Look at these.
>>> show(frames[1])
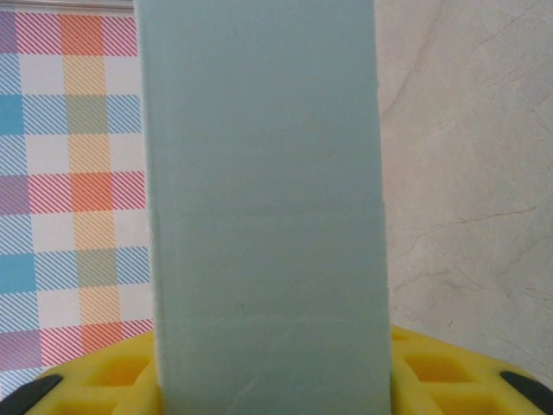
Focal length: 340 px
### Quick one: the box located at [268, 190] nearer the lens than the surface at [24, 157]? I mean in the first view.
Yes

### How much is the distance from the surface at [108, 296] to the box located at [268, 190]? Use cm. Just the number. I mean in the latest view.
84.3

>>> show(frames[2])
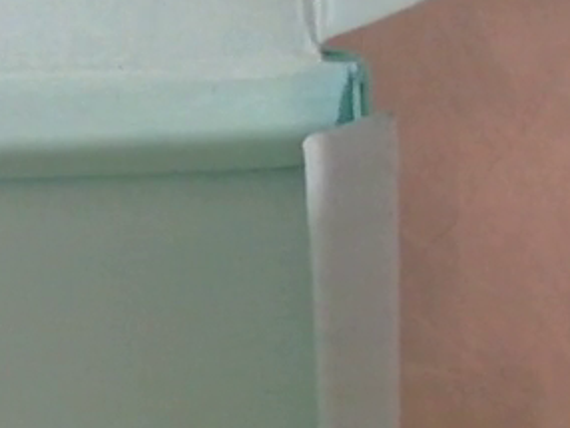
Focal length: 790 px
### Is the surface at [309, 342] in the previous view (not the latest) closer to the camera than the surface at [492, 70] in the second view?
Yes

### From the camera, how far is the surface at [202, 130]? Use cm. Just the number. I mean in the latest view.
9.9

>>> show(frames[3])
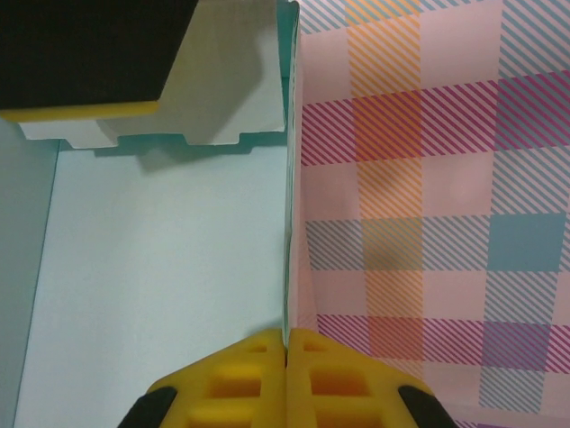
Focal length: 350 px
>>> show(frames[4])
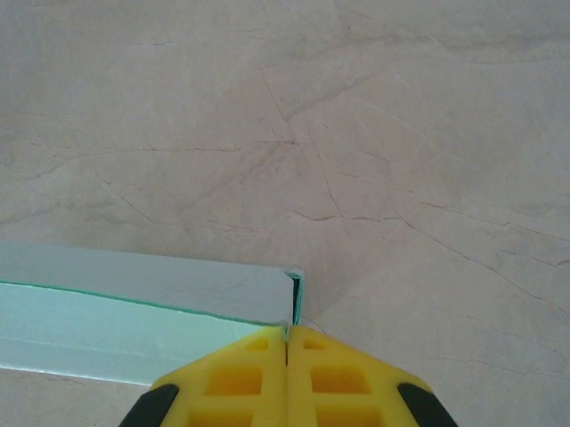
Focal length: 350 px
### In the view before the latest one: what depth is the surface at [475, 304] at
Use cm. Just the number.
54.4

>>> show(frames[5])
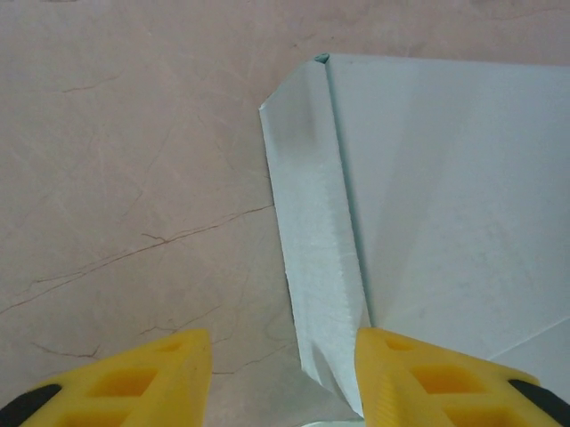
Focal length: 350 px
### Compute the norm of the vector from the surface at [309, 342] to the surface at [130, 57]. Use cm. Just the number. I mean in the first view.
86.9

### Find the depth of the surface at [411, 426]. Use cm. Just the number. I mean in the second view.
10.0

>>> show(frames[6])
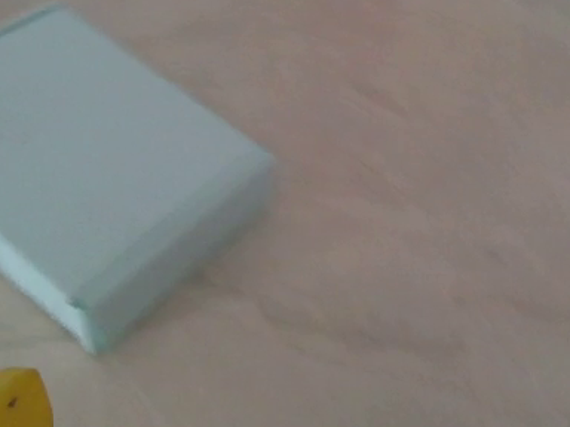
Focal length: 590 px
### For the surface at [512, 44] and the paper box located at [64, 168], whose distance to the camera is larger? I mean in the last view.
surface at [512, 44]

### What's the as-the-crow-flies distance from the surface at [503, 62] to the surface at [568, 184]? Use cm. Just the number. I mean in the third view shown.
17.8

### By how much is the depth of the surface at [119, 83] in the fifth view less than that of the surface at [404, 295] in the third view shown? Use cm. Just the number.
45.6

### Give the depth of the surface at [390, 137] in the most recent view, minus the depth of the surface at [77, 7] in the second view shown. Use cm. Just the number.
22.4

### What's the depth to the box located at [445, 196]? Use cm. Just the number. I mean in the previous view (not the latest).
11.1

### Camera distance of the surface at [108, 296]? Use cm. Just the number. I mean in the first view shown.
78.3

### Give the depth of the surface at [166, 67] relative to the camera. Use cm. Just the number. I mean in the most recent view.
34.6

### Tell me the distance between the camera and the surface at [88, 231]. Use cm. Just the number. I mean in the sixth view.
23.2

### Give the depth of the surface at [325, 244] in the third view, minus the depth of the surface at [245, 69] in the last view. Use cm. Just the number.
21.8

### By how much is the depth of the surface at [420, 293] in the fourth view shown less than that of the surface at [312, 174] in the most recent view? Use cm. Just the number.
10.3

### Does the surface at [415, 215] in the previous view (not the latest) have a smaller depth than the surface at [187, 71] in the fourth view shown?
Yes

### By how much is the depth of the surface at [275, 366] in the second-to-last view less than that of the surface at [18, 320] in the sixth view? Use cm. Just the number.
12.8

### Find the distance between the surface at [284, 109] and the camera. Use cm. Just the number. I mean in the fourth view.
23.3

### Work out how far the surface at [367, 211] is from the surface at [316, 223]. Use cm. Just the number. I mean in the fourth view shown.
3.3

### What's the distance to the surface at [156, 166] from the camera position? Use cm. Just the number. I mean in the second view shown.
10.0

